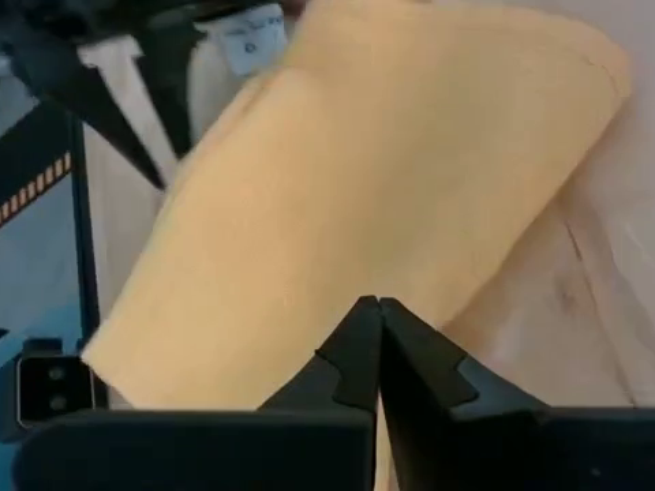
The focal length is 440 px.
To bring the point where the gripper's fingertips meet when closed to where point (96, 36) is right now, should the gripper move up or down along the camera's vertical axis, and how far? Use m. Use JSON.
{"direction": "up", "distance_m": 0.119}

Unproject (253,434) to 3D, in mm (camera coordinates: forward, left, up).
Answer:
(34, 6, -14)

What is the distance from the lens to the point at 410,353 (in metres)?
0.074

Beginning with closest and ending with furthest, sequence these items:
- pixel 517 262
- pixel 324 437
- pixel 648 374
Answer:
pixel 324 437
pixel 648 374
pixel 517 262

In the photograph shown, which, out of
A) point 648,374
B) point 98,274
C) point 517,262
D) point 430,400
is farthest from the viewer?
point 98,274

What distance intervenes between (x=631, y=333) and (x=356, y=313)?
124 millimetres

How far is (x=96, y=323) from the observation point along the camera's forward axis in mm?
322

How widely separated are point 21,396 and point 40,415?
0.60 inches

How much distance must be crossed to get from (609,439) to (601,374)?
0.153 metres

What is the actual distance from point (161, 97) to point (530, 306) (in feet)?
0.689

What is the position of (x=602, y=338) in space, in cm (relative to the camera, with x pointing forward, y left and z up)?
(16.1, -10.4, -3.5)

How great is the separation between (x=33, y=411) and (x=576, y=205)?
304 mm

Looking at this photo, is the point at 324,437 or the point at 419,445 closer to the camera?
the point at 324,437

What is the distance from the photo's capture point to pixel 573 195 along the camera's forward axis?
0.178 m

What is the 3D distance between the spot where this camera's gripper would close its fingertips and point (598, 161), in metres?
0.128

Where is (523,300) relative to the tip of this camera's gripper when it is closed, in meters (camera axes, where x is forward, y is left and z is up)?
(0.071, -0.066, -0.004)

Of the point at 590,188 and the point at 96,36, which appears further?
the point at 96,36

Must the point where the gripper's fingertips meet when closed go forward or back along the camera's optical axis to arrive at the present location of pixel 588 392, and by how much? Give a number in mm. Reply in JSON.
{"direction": "forward", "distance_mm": 52}

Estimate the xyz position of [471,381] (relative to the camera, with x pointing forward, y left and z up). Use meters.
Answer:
(0.064, -0.021, -0.020)

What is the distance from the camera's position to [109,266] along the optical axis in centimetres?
33.1

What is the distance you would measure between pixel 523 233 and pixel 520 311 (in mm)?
33

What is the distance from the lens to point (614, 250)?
0.165m

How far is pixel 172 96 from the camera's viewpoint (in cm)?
24.1

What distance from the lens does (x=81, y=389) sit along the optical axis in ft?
0.933

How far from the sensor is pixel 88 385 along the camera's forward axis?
0.947 feet

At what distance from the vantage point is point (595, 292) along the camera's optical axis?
0.544 feet
